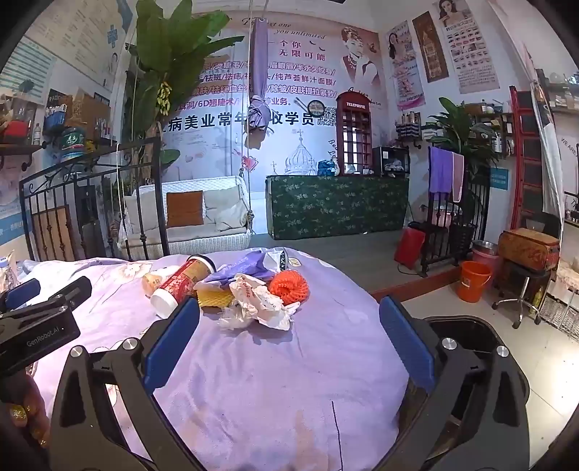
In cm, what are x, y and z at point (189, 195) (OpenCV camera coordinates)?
(-94.6, -37.3, 190.8)

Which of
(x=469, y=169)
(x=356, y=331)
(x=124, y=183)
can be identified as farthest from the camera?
(x=124, y=183)

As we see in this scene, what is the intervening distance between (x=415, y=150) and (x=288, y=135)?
1768 mm

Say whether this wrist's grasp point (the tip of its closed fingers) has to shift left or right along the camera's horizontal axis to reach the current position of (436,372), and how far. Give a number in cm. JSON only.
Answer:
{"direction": "right", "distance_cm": 4.7}

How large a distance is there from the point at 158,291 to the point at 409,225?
2.020 meters

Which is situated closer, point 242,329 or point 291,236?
point 242,329

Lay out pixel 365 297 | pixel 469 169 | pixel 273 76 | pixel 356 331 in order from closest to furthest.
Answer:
pixel 356 331 → pixel 365 297 → pixel 469 169 → pixel 273 76

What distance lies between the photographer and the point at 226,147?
2.570 meters

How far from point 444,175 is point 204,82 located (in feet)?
9.543

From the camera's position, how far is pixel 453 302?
1.323 meters

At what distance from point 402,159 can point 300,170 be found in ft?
4.896

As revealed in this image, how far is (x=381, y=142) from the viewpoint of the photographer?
2979 mm

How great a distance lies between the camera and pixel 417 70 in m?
2.086

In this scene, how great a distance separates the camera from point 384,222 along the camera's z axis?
279.1cm

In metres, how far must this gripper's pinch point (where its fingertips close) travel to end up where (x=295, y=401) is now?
0.179

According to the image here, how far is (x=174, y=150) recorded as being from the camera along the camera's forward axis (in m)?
2.392

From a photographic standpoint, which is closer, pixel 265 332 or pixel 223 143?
pixel 265 332

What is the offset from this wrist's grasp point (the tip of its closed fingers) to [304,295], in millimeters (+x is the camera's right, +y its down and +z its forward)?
(25, 84, 309)

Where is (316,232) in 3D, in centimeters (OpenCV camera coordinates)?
(29.9, -3.6, 260.6)

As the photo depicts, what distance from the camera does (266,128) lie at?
8.502 feet

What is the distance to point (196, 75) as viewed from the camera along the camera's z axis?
1.970 m

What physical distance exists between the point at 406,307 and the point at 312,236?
4.747ft

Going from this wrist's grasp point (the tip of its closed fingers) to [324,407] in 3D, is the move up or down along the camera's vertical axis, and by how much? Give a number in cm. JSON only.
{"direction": "down", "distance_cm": 16.3}

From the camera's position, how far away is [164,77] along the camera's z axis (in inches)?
64.21

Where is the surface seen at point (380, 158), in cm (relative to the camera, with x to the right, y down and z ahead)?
(120.7, -103.5, 272.3)

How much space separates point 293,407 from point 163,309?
0.302 meters

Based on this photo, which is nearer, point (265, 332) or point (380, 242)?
point (265, 332)
